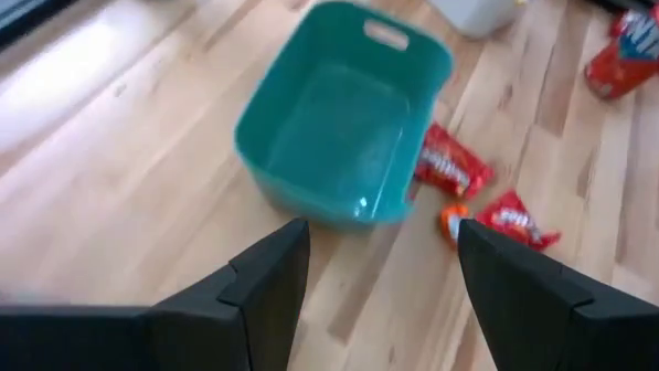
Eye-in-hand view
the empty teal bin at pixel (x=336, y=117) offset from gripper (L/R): Left by 1.2 inches.
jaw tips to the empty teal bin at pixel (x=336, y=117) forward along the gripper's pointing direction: 10.8 inches.
